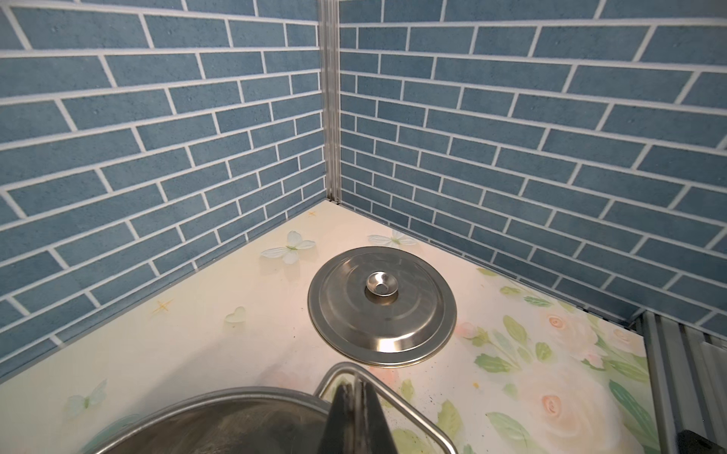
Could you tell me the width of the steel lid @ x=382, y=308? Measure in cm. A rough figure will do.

About 26 cm across.

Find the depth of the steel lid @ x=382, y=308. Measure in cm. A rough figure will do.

43 cm or so.

